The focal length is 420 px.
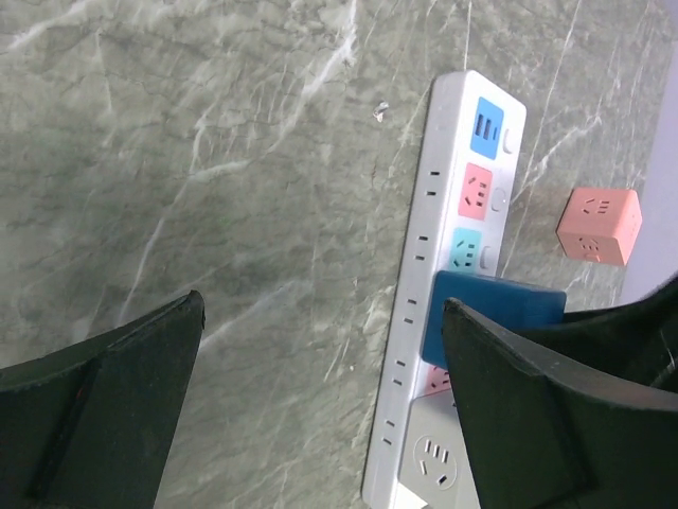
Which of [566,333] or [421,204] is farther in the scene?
[421,204]

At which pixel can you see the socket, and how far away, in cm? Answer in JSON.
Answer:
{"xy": [425, 265], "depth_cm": 27.2}

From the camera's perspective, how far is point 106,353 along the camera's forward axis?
0.090 metres

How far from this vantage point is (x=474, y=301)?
0.798ft

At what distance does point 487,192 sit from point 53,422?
0.893 feet

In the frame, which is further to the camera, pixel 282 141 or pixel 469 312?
pixel 282 141

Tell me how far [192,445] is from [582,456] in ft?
0.614

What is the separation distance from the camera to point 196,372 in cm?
19.8

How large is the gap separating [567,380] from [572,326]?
4.70 inches

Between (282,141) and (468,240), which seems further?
(468,240)

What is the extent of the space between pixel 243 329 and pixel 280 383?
4.3 cm

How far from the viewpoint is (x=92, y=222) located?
0.159 m

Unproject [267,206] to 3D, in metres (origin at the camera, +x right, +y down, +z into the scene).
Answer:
(-0.035, -0.026, 0.208)

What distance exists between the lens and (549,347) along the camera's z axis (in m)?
0.193

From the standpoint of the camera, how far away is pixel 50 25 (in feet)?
0.461

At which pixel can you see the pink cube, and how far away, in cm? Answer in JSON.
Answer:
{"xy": [600, 225], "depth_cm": 41.7}

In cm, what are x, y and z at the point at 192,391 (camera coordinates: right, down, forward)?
(-7.0, 6.5, 19.8)

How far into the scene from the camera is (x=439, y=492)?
25.4 cm

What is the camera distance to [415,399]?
0.276m
